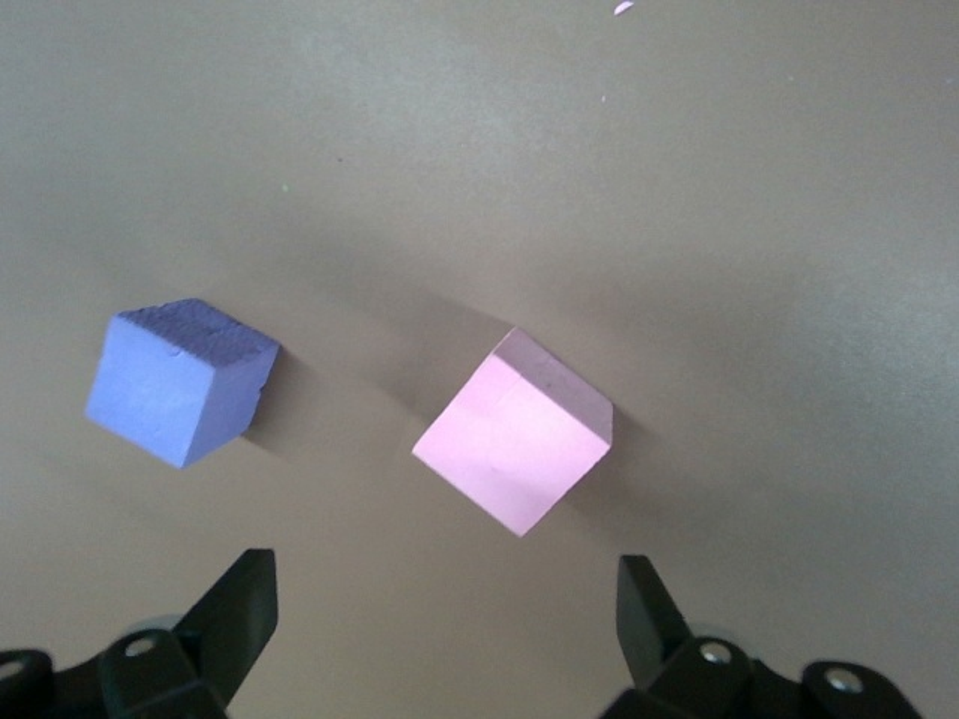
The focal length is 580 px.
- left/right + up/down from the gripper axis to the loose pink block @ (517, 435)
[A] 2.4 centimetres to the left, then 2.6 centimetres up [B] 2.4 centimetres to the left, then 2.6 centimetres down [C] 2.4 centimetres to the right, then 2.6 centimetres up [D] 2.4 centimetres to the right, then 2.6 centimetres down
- C
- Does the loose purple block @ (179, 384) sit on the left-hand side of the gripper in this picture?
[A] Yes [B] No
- A
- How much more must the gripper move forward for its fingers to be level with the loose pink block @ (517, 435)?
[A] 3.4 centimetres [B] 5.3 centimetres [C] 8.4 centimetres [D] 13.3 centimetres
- C
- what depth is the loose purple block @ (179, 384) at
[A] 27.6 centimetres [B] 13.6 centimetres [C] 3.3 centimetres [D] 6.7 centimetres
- A
